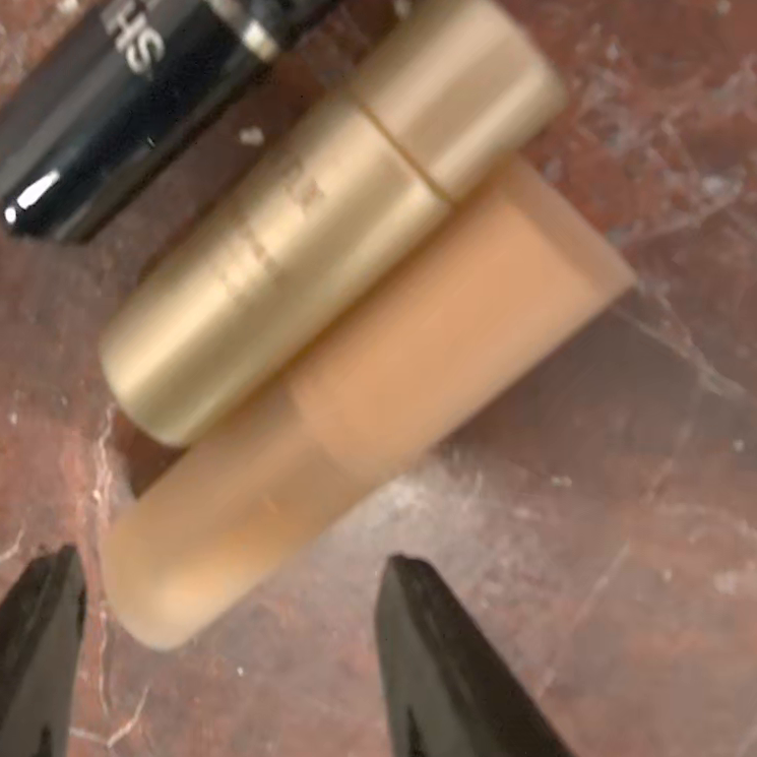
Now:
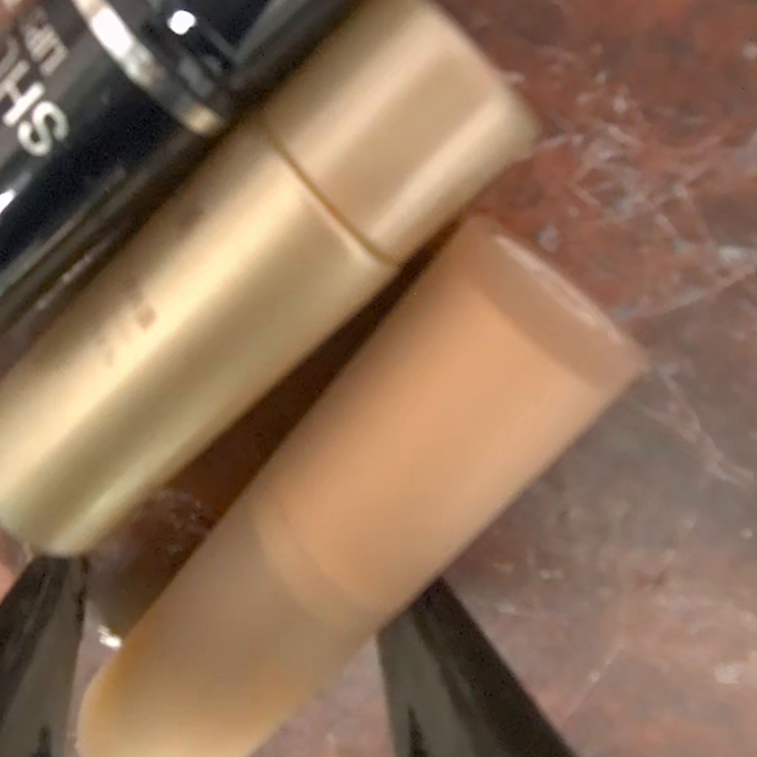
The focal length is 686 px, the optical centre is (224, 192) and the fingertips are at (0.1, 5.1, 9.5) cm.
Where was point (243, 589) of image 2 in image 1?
[278, 446]
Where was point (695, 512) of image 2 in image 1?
[691, 423]
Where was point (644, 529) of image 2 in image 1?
[644, 438]
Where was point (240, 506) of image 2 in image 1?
[285, 384]
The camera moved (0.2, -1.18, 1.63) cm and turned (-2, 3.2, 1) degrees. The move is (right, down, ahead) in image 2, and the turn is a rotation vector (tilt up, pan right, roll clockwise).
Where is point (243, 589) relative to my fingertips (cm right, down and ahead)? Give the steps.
Same point in image 1: (278, 446)
Lens distortion: small
Corrected for the turn = (278, 446) rotated by (2, -3.2, -1) degrees = (243, 418)
Shift in y = 418 - 589 = -171 px
Pixels from centre = 418 - 192 = 226 px
Depth = (focal length * move down - pixels from centre * move ahead) / shift = (686 * (-1.18) - 226 * 1.63) / (-171) = (-809.48 - 368.38) / (-171) = -1177.86 / (-171) = 6.9 cm
Right of the camera ~ 0.2 cm
Down from the camera ~ 3.7 cm
Offset = (right, down, depth) - fingertips = (0.2, 3.7, 6.9) - (0.1, 5.1, 9.5) = (0.1, -1.4, -2.6) cm
Between the fingers? no
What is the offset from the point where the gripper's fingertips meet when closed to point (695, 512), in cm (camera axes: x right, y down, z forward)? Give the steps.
Same point in image 1: (691, 423)
Lens distortion: small
Corrected for the turn = (691, 423) rotated by (2, -3.2, -1) degrees = (636, 382)
Shift in y = 382 - 512 = -130 px
Pixels from centre = 382 - 192 = 190 px
Depth = (focal length * move down - pixels from centre * move ahead) / shift = (686 * (-1.18) - 190 * 1.63) / (-130) = (-809.48 - 309.7) / (-130) = -1119.18 / (-130) = 8.6 cm
Right of the camera ~ 5.9 cm
Down from the camera ~ 3.8 cm
Offset = (right, down, depth) - fingertips = (5.9, 3.8, 8.6) - (0.1, 5.1, 9.5) = (5.8, -1.3, -0.9) cm
Between the fingers? no
